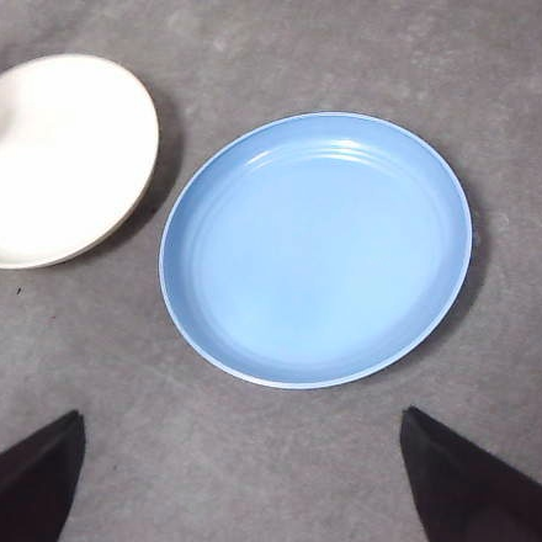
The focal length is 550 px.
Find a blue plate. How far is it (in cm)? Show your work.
Position in the image: (315, 253)
Edge pixels: (160, 250), (469, 250)
Size in pixels = 469 - 160 = 309 px
True size: about 19.7 cm
Distance from the camera = focal length * true size / size in pixels = 550 * 19.7 / 309 = 35.1 cm
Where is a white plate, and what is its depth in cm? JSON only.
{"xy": [51, 166], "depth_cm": 47.3}
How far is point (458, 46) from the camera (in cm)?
41.9
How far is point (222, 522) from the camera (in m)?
0.322
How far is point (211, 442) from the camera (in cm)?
34.4
